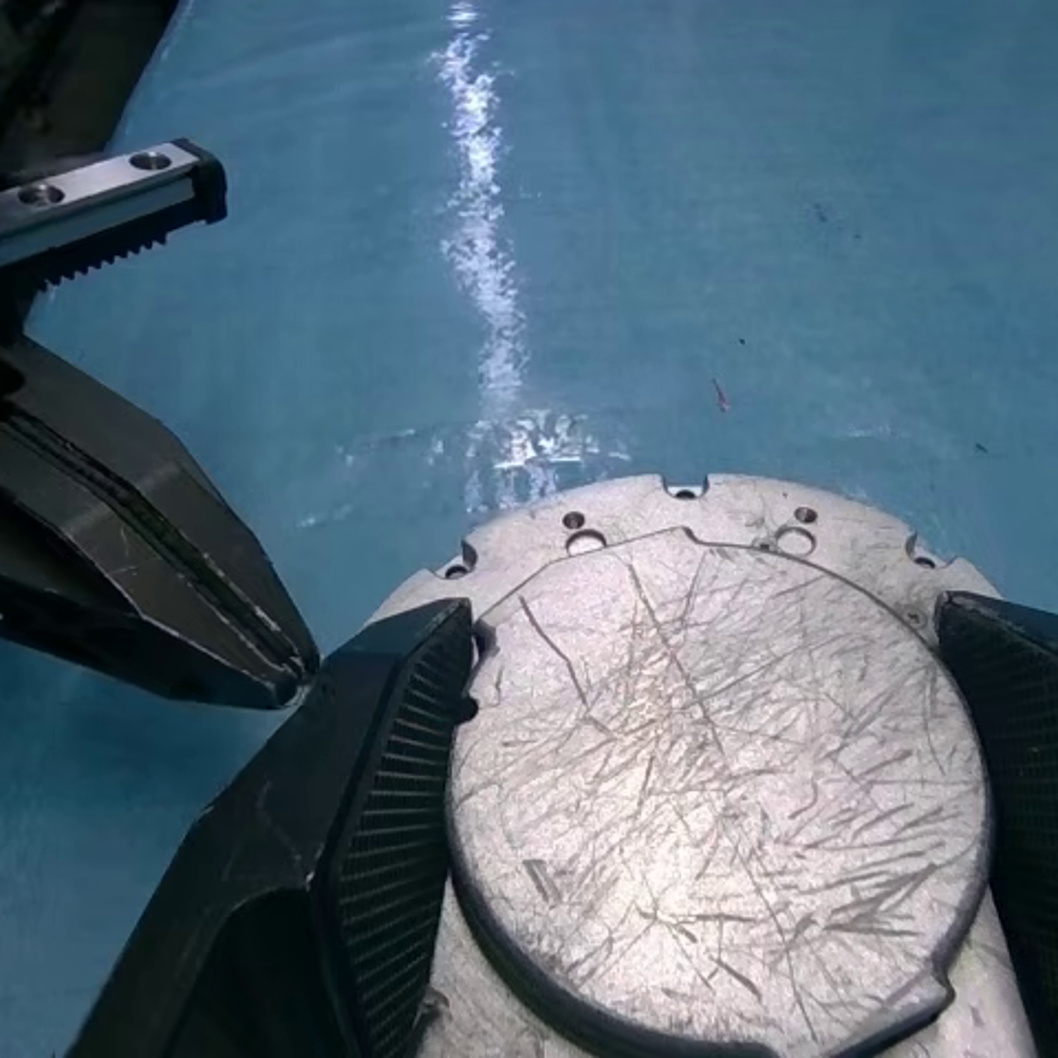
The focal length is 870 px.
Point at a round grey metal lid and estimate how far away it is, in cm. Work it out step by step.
Pixel: (719, 787)
Edge pixels: (453, 786), (987, 799)
Size in the image = √((987 − 453)² + (799 − 786)²) = 534 px
Physical size ≈ 5.2 cm
Depth = focal length × physical size ÷ size in the image = 870 × 5.2 ÷ 534 = 8.5 cm
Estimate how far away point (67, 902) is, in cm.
13.1
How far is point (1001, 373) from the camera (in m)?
0.22
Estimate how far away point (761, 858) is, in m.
0.08
